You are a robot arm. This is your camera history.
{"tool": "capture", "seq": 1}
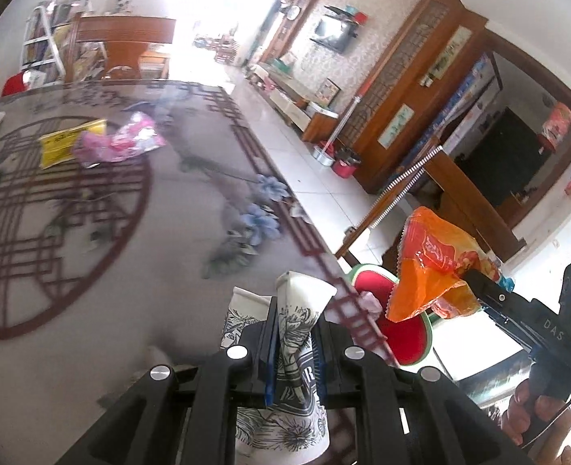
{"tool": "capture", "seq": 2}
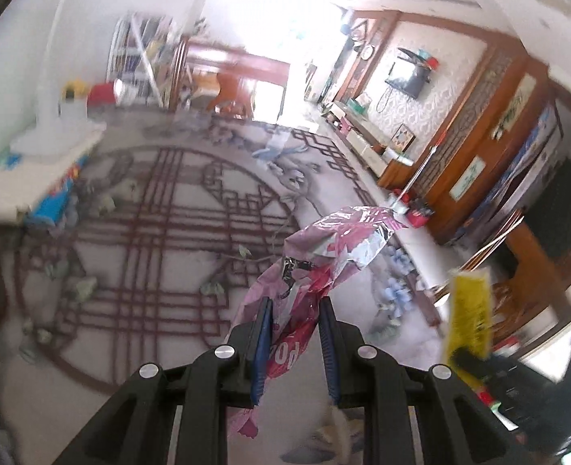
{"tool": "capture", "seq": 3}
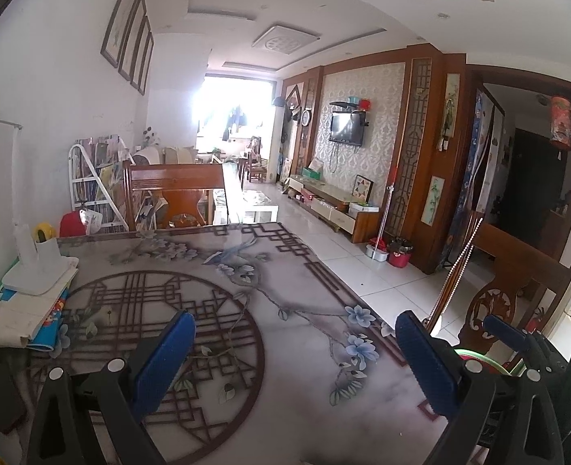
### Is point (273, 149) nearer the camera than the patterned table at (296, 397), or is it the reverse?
The patterned table at (296, 397).

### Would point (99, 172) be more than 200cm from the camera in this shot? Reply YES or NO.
NO.

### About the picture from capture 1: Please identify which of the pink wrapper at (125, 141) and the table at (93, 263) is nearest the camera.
The table.

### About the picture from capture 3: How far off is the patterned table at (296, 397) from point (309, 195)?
332.7cm.

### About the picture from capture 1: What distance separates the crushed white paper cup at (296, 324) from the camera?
10.0cm.

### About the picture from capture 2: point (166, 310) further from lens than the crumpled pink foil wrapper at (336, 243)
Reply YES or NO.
YES.

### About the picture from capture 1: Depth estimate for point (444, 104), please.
172.4cm.

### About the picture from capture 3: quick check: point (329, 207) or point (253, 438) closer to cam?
Point (253, 438).

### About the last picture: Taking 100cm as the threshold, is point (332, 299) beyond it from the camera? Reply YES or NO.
NO.

